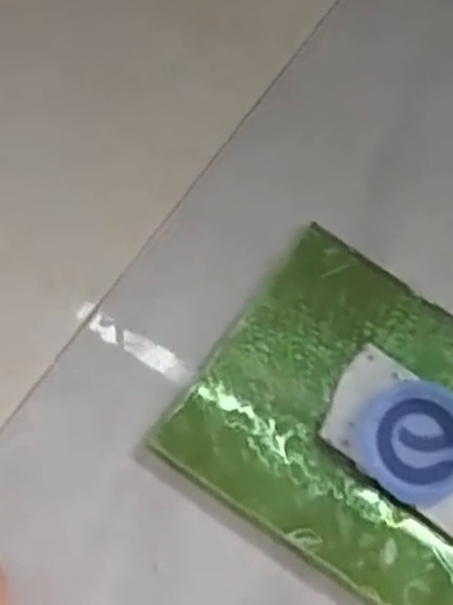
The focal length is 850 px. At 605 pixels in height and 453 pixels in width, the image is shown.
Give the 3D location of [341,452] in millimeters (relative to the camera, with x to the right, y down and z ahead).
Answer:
(26, 34, 197)

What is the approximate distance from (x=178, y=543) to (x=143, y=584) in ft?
0.04

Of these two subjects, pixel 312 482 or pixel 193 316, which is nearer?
pixel 312 482

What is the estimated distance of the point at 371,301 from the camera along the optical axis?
0.21m

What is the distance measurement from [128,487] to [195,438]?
0.02 metres

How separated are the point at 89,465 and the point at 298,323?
0.06 m

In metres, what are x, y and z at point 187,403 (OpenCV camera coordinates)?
(-0.009, 0.024, 0.208)

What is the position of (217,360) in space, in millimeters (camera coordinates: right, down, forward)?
(-2, 14, 212)

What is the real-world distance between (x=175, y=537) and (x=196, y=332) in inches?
1.89

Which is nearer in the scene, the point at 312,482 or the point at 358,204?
the point at 312,482

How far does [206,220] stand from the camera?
0.752ft

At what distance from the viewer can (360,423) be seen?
19.7 centimetres

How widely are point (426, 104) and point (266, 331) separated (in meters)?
0.08

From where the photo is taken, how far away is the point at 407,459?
196 millimetres

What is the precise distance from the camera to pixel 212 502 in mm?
202

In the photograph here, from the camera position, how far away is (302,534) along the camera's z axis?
0.641ft

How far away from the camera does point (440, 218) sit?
8.79 inches

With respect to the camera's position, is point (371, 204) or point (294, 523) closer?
point (294, 523)

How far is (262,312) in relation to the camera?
0.708ft

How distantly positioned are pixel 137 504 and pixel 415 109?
12.9 cm

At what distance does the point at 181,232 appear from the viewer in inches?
9.00
